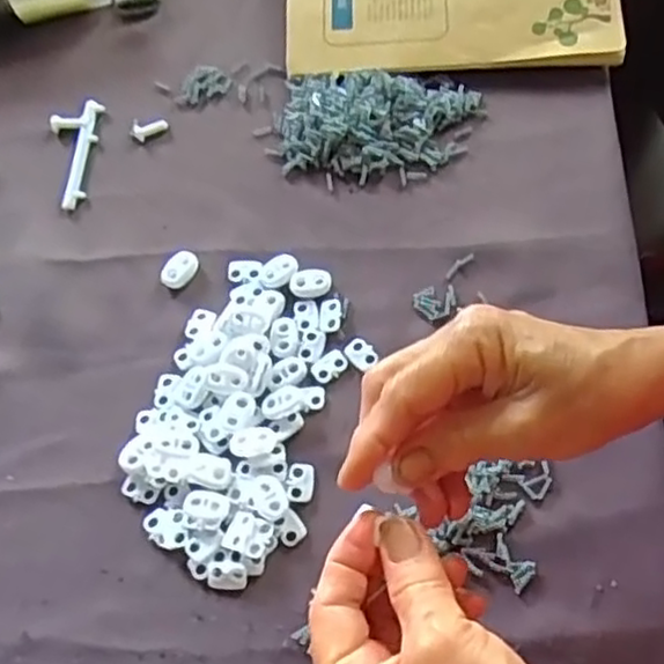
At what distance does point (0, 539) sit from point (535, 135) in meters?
0.36

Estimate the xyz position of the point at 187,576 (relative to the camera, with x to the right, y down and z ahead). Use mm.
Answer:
(-66, 117, 389)

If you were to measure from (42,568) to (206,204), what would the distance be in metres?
0.21

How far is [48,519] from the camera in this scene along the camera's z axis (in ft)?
1.36

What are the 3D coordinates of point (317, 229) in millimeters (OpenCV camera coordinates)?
(-6, -59, 458)

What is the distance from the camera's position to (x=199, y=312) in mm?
445

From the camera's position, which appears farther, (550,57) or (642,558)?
(550,57)

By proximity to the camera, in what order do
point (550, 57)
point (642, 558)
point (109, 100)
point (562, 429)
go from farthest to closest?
point (109, 100) > point (550, 57) > point (642, 558) > point (562, 429)

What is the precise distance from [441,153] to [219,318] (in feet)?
0.53

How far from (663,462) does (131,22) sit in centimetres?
43.5

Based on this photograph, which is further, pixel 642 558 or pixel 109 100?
pixel 109 100

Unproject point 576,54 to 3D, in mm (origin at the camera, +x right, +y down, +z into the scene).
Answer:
(152, -172, 468)

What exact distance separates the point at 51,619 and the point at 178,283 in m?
0.18

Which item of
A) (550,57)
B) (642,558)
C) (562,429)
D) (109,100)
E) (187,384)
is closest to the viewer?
(562,429)

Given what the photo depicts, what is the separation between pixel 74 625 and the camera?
391mm

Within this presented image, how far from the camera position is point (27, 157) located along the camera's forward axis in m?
0.51

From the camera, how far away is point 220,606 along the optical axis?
0.38 m

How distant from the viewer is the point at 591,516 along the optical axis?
366 millimetres

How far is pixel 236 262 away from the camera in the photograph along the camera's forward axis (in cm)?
45.5

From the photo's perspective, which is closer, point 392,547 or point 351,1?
point 392,547

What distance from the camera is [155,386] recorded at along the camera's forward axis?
0.43 m

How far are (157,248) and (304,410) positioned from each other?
0.446ft

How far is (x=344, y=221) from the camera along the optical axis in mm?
456
